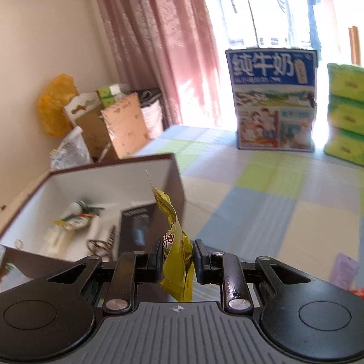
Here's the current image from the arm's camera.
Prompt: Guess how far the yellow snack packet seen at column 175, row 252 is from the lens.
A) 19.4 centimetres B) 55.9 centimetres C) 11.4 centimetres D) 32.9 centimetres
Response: C

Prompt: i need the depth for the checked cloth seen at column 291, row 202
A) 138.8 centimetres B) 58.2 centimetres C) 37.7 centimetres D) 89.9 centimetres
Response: C

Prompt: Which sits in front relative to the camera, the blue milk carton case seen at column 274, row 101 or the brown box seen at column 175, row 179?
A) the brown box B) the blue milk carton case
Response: A

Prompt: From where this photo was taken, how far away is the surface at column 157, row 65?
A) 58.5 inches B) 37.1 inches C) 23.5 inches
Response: A

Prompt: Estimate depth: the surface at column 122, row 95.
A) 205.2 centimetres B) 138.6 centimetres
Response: B

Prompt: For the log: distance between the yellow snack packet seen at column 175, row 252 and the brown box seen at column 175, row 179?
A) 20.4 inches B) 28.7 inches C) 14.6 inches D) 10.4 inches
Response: D

